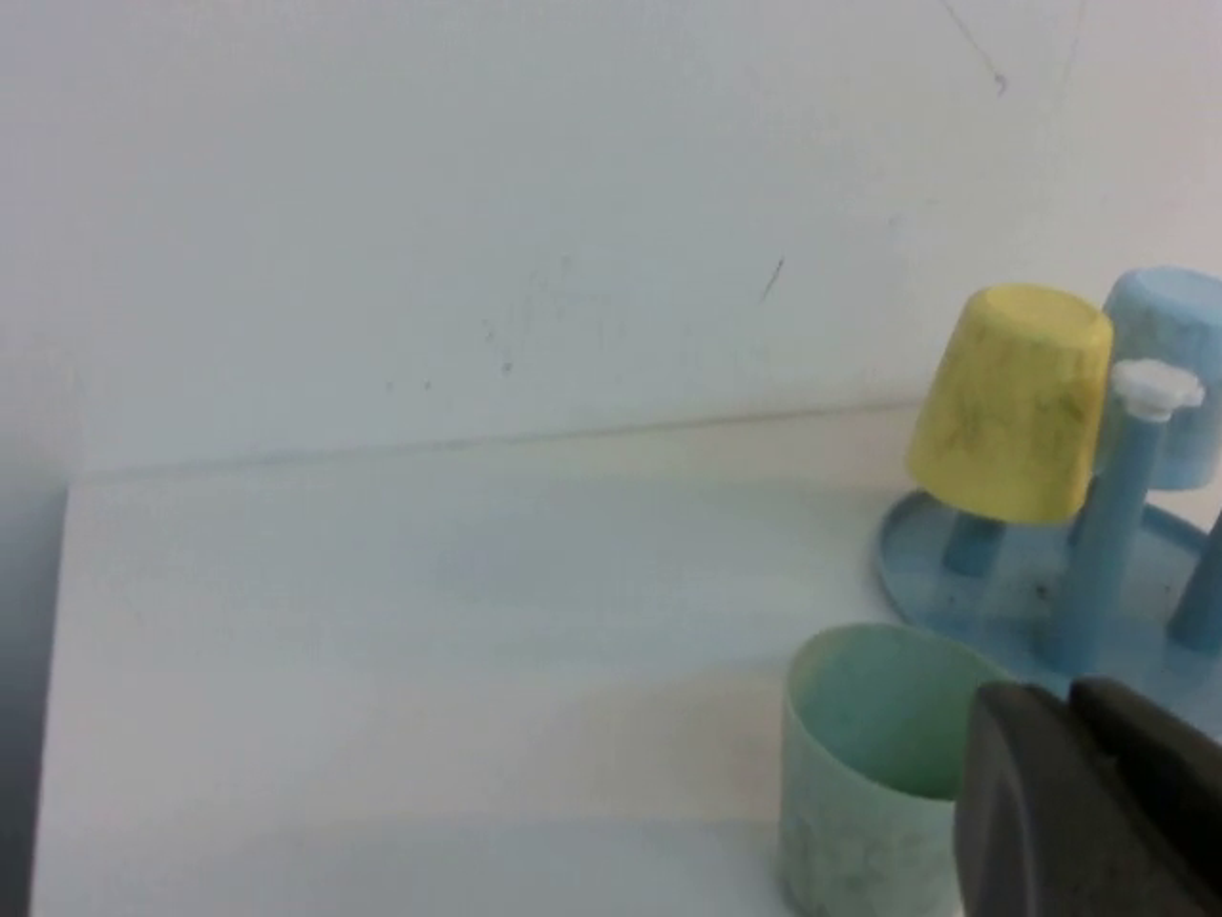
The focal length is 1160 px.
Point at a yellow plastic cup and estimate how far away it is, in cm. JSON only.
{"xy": [1007, 428], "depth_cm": 46.6}
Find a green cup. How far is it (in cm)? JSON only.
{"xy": [875, 692], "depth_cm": 38.1}
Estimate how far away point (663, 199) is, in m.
0.550
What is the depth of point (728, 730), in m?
0.446
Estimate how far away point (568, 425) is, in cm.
61.0
